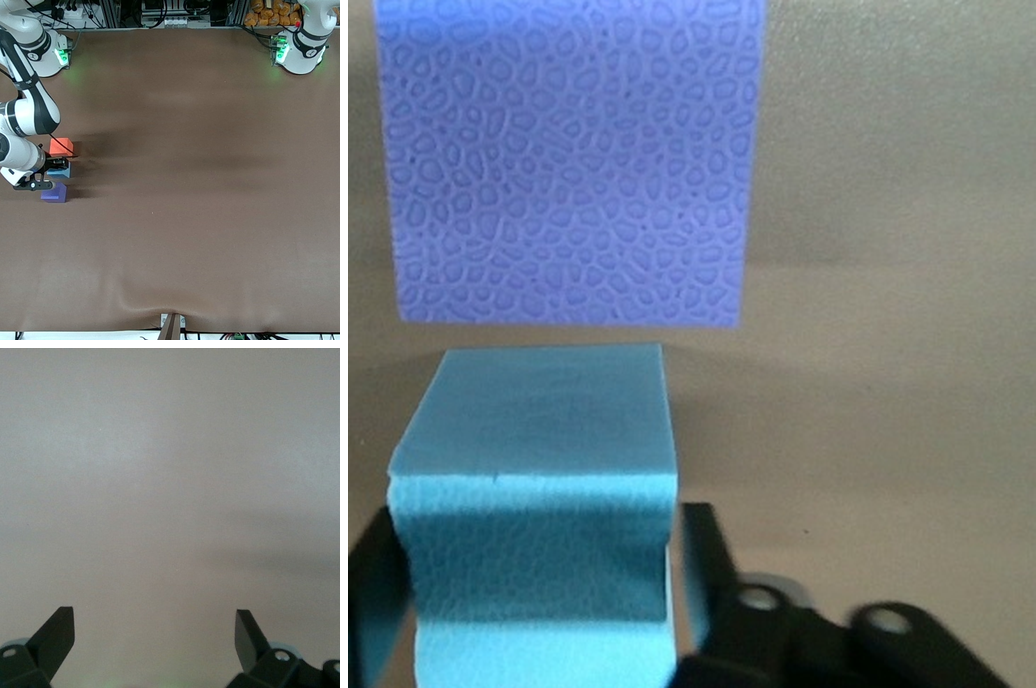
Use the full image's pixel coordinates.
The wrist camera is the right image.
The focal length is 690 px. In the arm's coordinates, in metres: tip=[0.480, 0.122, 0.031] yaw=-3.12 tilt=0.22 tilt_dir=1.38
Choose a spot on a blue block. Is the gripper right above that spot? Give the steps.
Blue block: pixel (537, 415)
Going straight down, the gripper lands at: (547, 540)
Offset right in the image: about -0.001 m
Offset up in the image: about 0.032 m
Image right, in the arm's axes = (cos(yaw), sin(yaw)) = (cos(-3.12), sin(-3.12)) = (-1.000, -0.022)
Image up, in the arm's axes = (-sin(yaw), cos(yaw)) = (0.022, -1.000)
Move = offset right * image right + offset up * image up = -0.001 * (-1.000, -0.022) + 0.032 * (0.022, -1.000) = (0.002, -0.032) m
New position = tip + move = (0.480, 0.122) + (0.002, -0.032) = (0.482, 0.090) m
Distance to move = sqrt(0.002^2 + (-0.032)^2) = 0.032 m
Lined up (within 0.02 m)? 0.032 >= 0.02, so no
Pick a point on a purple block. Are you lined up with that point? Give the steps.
Purple block: pixel (569, 142)
Going straight down, the gripper lands at: (547, 540)
Offset right in the image: about 0.006 m
Offset up in the image: about 0.091 m
Image right, in the arm's axes = (cos(yaw), sin(yaw)) = (cos(-3.12), sin(-3.12)) = (-1.000, -0.022)
Image up, in the arm's axes = (-sin(yaw), cos(yaw)) = (0.022, -1.000)
Move = offset right * image right + offset up * image up = 0.006 * (-1.000, -0.022) + 0.091 * (0.022, -1.000) = (-0.004, -0.091) m
New position = tip + move = (0.480, 0.122) + (-0.004, -0.091) = (0.476, 0.031) m
Distance to move = sqrt((-0.004)^2 + (-0.091)^2) = 0.091 m
Lined up (within 0.02 m)? 0.091 >= 0.02, so no
